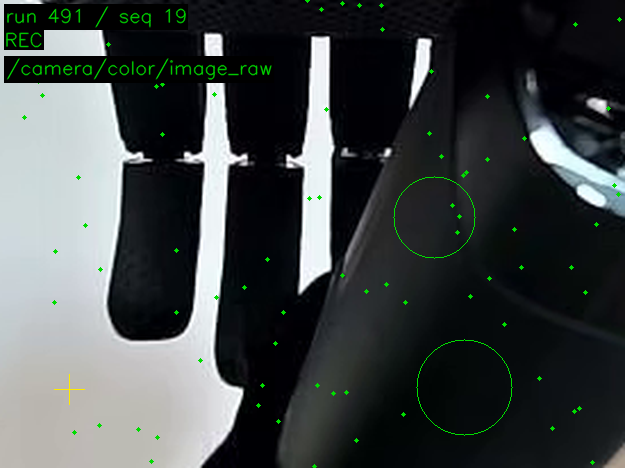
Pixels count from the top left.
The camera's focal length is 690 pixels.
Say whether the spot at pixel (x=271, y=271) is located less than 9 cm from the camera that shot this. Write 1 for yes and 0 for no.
0
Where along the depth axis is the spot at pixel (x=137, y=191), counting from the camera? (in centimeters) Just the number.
15.7
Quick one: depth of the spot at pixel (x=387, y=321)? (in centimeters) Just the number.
8.2
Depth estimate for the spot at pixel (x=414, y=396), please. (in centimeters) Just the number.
8.3
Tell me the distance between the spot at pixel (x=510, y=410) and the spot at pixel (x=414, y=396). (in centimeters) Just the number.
1.1
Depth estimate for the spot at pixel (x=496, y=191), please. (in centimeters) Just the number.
6.3
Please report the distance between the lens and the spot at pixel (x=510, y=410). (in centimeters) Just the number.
7.7
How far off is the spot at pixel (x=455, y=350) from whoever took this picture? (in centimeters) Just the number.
7.6
